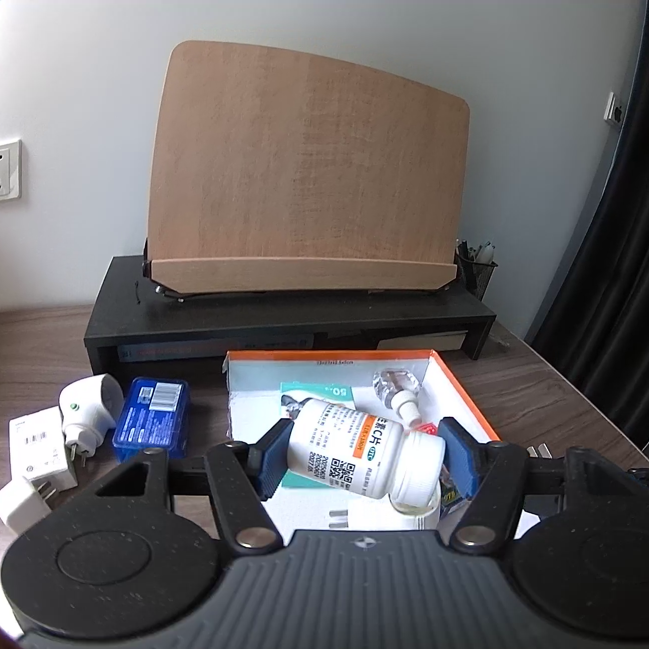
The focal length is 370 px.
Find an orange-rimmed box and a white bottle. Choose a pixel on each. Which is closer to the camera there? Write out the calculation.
Orange-rimmed box: pixel (257, 375), depth ≈ 36.6 cm
White bottle: pixel (340, 447), depth ≈ 12.6 cm
Depths: 12.6 < 36.6
Closer: white bottle
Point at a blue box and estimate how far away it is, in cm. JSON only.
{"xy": [154, 411], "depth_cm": 28.1}
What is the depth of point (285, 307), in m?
0.387
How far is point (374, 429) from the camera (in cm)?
13.1
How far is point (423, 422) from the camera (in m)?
0.391
